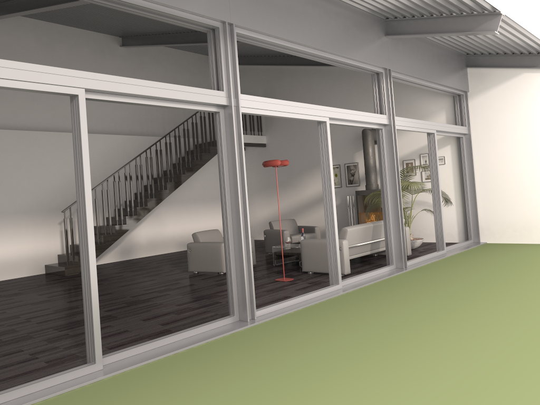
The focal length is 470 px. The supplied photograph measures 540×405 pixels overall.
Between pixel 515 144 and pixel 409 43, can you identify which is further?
pixel 515 144

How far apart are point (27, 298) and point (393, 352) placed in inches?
228

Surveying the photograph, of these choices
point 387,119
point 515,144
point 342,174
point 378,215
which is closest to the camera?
point 387,119

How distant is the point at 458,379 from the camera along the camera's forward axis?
3.00 metres

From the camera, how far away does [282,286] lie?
21.3 feet

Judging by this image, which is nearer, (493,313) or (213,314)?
(493,313)

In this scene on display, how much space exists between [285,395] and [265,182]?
35.1ft

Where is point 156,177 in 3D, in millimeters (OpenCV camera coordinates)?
(-2836, -175, 11715)

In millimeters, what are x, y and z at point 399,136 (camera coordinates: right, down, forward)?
(2937, -1079, 10603)

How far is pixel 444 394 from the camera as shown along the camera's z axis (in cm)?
280

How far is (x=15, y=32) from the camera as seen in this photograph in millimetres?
10662

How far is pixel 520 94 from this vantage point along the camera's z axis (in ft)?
29.1

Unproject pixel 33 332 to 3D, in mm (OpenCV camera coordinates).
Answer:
(-2529, 1583, 4997)

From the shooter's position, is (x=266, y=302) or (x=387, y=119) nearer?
(x=266, y=302)

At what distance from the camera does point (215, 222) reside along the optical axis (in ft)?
43.4

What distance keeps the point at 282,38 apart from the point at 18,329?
14.5 ft

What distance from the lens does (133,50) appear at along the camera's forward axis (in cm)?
1283

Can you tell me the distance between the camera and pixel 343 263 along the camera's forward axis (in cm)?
688

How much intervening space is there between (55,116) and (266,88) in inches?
221

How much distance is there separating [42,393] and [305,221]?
31.8ft

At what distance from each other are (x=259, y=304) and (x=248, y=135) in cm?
797

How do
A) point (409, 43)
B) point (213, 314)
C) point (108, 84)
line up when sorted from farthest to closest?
point (409, 43), point (213, 314), point (108, 84)

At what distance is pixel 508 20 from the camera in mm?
6444
